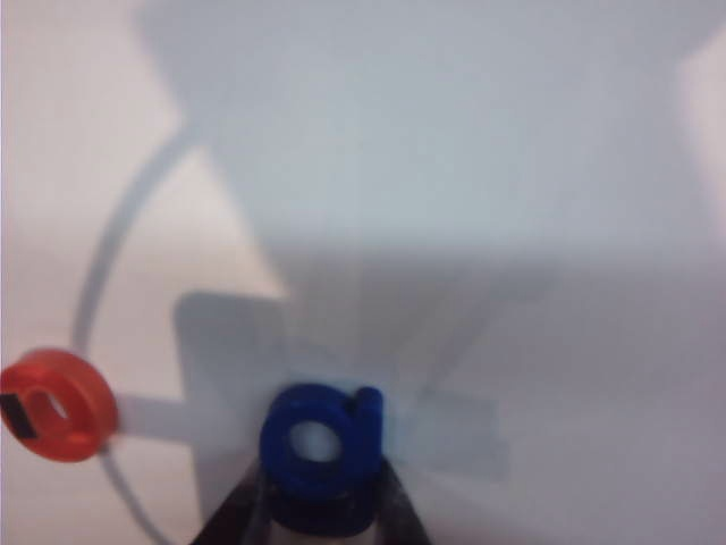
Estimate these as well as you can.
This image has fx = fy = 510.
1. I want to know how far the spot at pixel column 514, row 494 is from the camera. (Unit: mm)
99 millimeters
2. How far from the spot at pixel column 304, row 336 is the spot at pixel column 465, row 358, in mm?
29 millimeters
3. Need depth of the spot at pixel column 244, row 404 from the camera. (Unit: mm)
102 millimeters
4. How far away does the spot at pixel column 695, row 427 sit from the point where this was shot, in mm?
88 millimeters
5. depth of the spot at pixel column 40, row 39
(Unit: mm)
83 millimeters
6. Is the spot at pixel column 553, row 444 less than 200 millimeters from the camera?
Yep
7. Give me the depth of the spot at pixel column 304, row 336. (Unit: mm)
94 millimeters
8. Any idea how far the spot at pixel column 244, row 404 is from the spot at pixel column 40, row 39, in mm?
72 millimeters
